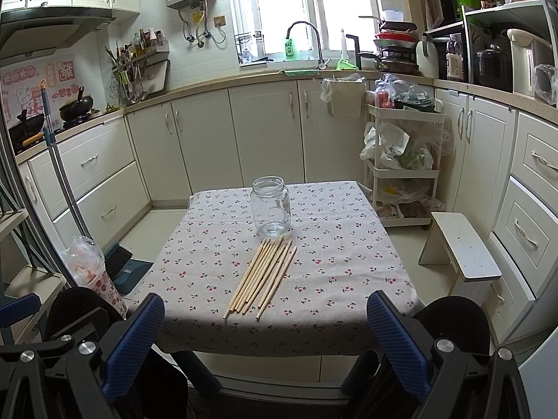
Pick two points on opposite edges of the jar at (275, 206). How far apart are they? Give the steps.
Real size: about 8.3 cm
Opposite edges: (251, 209), (290, 205)
Size in pixels = sqrt((290 - 251)^2 + (209 - 205)^2) = 39 px
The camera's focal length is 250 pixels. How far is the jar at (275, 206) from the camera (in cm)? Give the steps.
Depth = focal length * real size / size in pixels = 250 * 8.3 / 39 = 53.2 cm
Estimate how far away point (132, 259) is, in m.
1.255
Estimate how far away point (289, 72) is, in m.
1.081
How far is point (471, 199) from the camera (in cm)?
77.4
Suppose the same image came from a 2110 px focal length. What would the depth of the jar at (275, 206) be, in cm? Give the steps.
Depth = focal length * real size / size in pixels = 2110 * 8.3 / 39 = 449.1 cm
